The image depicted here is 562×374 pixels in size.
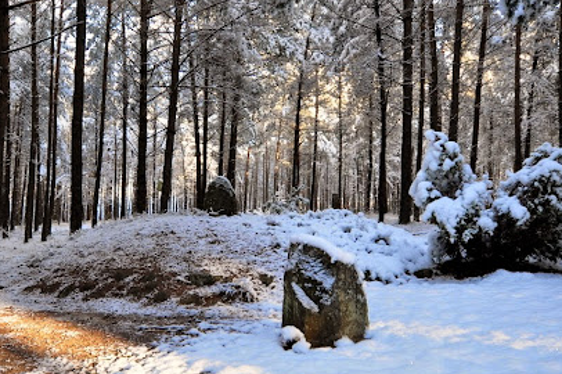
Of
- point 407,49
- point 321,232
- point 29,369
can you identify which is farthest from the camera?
point 407,49

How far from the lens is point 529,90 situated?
20.1 metres

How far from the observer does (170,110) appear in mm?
12828

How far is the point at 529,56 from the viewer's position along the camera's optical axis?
21817 millimetres

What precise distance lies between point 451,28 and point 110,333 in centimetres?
1562

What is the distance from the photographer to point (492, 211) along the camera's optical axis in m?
7.18

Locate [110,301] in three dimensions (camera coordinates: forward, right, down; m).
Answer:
(6.24, -2.84, 1.90)

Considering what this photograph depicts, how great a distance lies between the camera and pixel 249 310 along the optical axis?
589cm

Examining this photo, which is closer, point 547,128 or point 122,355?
point 122,355

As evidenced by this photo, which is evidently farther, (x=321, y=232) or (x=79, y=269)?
(x=321, y=232)

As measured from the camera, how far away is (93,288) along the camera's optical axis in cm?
671

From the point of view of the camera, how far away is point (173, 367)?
3.64 meters

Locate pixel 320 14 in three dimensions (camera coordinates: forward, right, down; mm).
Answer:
(19864, 1756, -8164)

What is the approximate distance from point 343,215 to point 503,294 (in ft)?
16.7

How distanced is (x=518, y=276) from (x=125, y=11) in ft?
54.4

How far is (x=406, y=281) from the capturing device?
7649 mm

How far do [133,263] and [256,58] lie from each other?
9.88 meters

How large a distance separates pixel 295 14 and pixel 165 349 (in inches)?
557

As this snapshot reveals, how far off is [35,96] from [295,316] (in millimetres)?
13676

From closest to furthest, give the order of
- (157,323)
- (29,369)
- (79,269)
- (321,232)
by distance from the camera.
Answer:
(29,369), (157,323), (79,269), (321,232)

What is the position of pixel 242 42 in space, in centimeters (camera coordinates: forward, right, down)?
(1417, -140, -502)

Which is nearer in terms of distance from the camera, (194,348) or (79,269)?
(194,348)

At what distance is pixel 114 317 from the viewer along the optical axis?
17.7 ft
